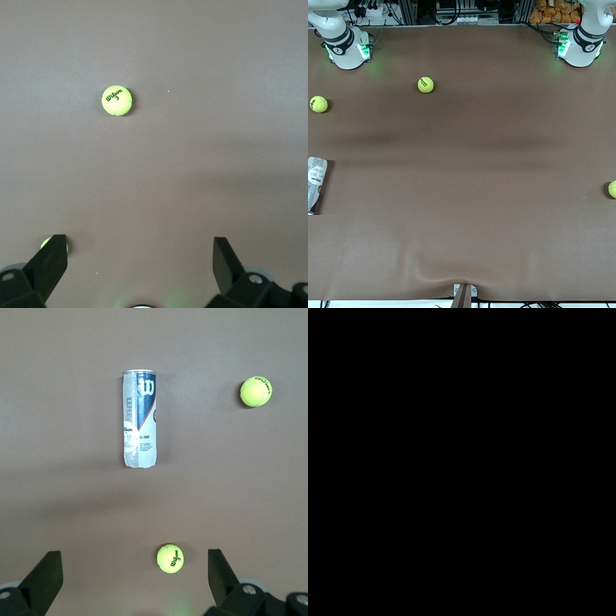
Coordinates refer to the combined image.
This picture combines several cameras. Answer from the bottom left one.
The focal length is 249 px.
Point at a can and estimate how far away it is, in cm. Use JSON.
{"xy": [140, 419], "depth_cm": 52.4}
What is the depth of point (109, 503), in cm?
63.4
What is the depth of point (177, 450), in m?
0.610
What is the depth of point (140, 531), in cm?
64.9
